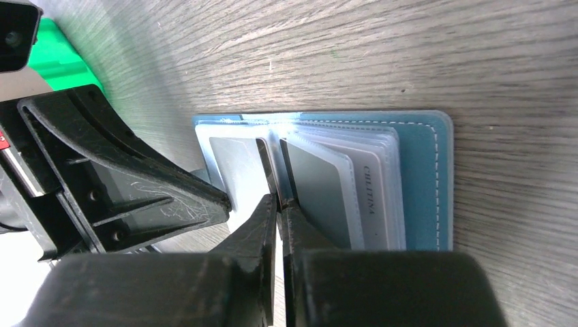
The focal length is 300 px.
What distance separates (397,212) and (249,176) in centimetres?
8.6

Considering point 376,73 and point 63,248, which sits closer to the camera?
point 376,73

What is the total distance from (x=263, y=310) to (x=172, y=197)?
0.132 meters

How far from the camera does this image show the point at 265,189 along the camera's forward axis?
0.502ft

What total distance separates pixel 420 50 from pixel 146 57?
201mm

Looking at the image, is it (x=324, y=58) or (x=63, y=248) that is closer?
(x=324, y=58)

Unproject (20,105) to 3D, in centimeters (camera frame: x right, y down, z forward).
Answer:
(-13.4, -3.1, 14.7)

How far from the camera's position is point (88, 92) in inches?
7.14

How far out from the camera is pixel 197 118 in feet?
0.635

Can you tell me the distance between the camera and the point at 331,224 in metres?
0.125

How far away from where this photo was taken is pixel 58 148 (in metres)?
0.160

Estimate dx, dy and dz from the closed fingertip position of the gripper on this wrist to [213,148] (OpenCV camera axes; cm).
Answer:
(-4.2, -3.0, 3.6)

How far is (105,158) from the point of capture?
0.160 m

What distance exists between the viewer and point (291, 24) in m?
0.110

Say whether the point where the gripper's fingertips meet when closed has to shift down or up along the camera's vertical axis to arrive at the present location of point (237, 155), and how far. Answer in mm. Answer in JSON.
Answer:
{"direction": "up", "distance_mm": 25}

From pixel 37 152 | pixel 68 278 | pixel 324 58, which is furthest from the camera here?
pixel 37 152

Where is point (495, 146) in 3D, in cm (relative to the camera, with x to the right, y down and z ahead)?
(5.5, -0.5, 7.7)

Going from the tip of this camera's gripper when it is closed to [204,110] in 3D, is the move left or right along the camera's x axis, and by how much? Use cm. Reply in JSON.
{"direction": "left", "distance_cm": 4.7}

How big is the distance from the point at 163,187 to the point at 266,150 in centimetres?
7.0

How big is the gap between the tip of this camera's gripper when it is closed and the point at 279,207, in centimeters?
0.7

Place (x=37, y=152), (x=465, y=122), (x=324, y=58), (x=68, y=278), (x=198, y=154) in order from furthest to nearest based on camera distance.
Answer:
(x=198, y=154), (x=37, y=152), (x=324, y=58), (x=465, y=122), (x=68, y=278)

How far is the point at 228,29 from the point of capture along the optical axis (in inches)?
5.38

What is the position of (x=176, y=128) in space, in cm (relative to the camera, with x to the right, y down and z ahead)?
(-8.5, -3.0, 22.9)

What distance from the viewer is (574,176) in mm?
68

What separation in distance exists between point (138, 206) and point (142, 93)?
0.396ft
